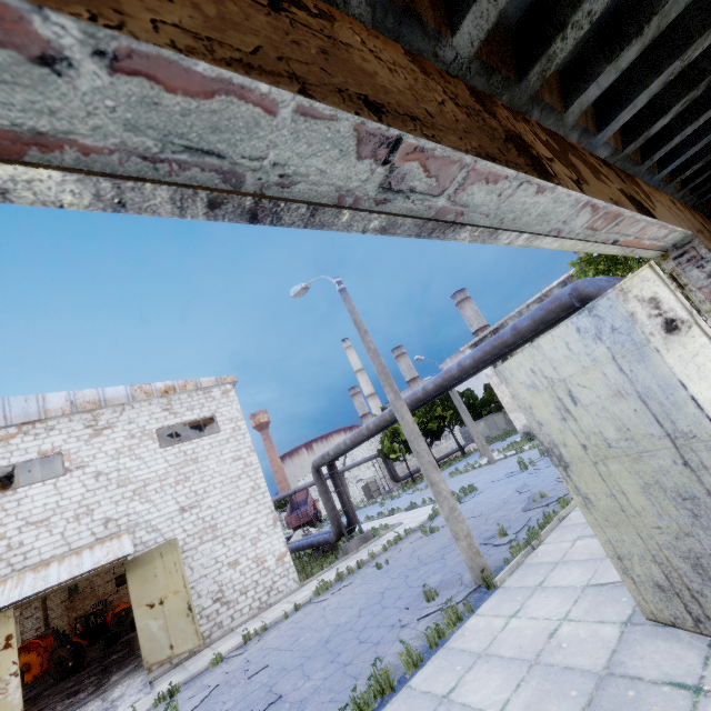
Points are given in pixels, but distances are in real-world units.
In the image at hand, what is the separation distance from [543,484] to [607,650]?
11.0m

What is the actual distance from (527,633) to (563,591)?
1246mm

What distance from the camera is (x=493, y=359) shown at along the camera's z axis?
11852mm

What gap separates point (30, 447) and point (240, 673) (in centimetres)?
1255

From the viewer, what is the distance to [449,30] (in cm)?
135

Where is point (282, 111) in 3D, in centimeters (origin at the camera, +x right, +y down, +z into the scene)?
(-15, -49, 72)

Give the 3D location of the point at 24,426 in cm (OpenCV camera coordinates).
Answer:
(-1395, 298, 1500)

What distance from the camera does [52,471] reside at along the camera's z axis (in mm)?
21797

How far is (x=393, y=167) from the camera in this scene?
0.98 metres

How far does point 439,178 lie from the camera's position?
1098 millimetres

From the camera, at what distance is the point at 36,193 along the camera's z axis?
25.0 inches

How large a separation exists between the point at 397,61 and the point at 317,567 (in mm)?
20829

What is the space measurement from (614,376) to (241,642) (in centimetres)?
1433

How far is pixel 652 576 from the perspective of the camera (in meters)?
4.46

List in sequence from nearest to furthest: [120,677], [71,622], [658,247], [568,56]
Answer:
[568,56] < [658,247] < [120,677] < [71,622]

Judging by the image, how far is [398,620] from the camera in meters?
8.52

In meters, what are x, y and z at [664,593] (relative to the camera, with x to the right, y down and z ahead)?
(3.82, 2.94, 4.39)

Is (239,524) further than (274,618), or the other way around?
(239,524)

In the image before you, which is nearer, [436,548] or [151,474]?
[436,548]

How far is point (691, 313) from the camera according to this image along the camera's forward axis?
3279mm

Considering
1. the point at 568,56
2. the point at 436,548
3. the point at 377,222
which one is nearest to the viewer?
the point at 377,222

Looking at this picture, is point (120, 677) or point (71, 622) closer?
point (120, 677)

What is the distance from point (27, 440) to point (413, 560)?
1634cm
